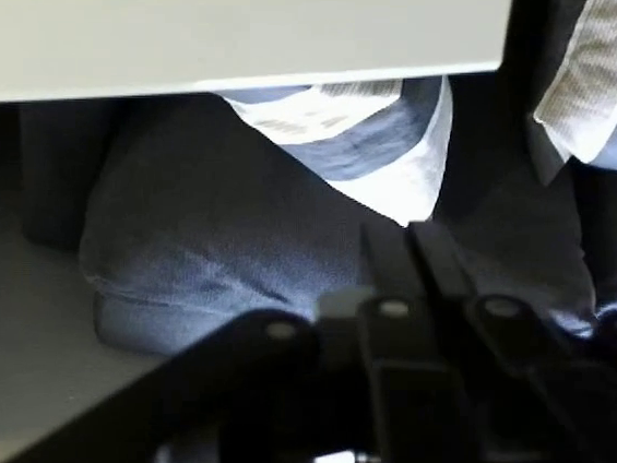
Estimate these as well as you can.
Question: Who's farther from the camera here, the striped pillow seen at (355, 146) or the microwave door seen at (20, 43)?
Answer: The more distant is the striped pillow.

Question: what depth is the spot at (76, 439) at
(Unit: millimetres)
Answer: Close to 96 mm.

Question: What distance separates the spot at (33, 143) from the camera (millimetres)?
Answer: Estimated at 986 mm.

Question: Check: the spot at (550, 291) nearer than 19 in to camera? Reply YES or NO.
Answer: NO

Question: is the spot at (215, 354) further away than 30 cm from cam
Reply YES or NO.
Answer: NO

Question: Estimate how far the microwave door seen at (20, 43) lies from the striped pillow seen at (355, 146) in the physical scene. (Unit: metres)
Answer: Close to 0.665 m.

